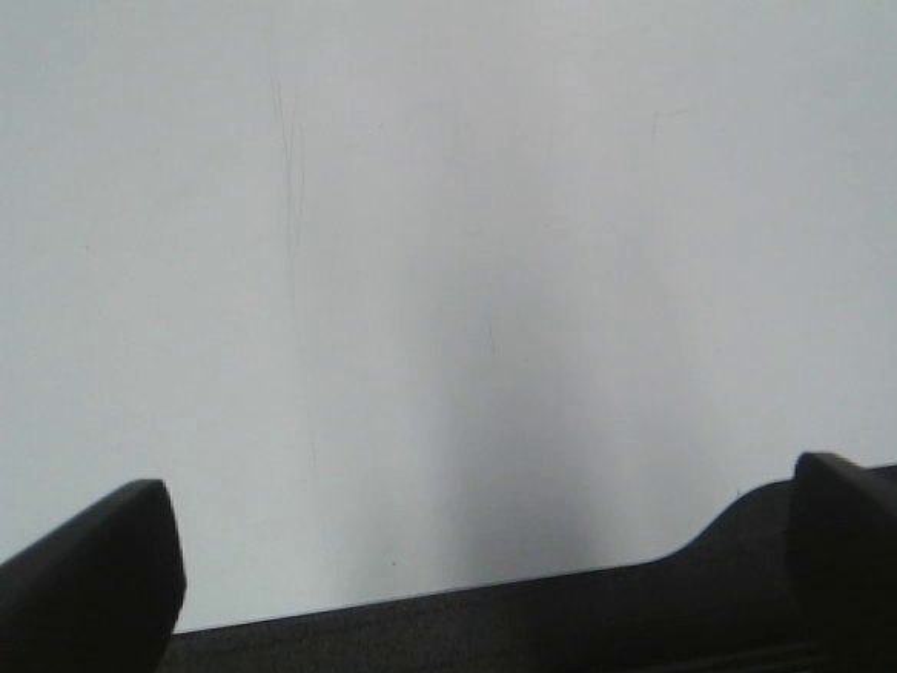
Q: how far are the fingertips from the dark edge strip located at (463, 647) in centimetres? Roughly 21.0 centimetres.
